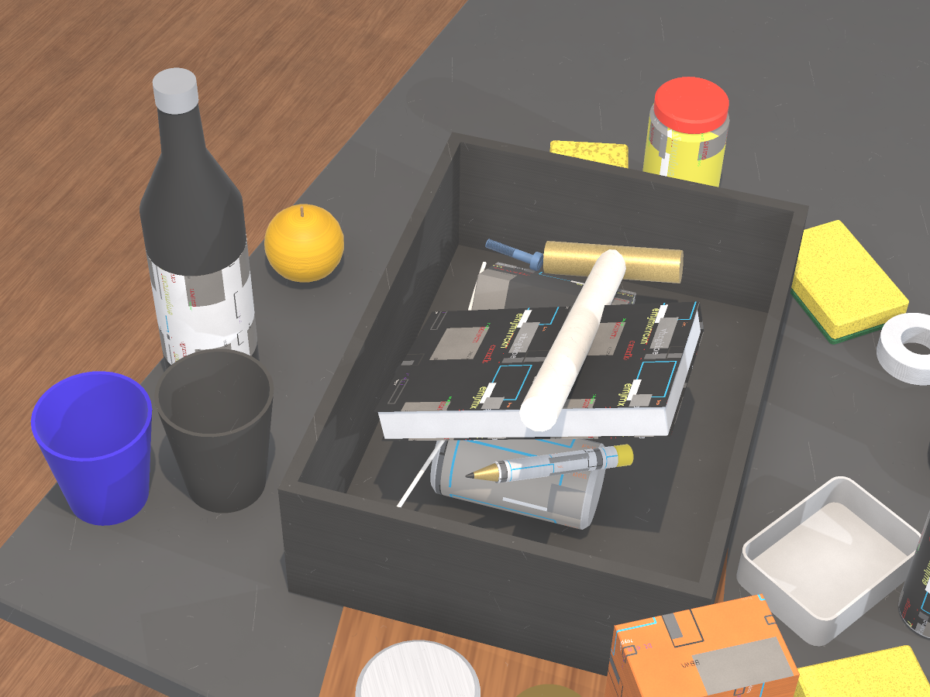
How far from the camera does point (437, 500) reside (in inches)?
51.28

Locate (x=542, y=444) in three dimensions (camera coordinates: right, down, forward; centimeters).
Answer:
(5.7, 7.1, 125.7)

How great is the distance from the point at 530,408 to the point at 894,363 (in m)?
0.429

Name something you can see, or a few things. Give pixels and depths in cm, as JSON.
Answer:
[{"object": "hammer", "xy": [587, 314], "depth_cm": 123.6}, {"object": "cup", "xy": [93, 430], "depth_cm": 130.1}]

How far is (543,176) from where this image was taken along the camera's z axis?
1.414 meters

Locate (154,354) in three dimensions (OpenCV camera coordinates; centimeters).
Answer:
(-44.4, 0.8, 243.5)

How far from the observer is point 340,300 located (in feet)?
4.777

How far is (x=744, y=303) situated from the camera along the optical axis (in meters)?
1.447

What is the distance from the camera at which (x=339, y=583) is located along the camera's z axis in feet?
3.998

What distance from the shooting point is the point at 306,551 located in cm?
120.2

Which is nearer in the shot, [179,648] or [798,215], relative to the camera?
[179,648]

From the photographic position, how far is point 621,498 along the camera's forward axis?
130.7 centimetres

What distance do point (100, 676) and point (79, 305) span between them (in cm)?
64.5

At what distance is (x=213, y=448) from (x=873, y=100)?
0.787 metres

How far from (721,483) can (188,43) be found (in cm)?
186.6

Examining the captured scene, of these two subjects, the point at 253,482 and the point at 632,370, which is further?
the point at 253,482

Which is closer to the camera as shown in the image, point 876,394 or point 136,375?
point 876,394

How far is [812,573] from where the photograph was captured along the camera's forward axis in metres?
1.263
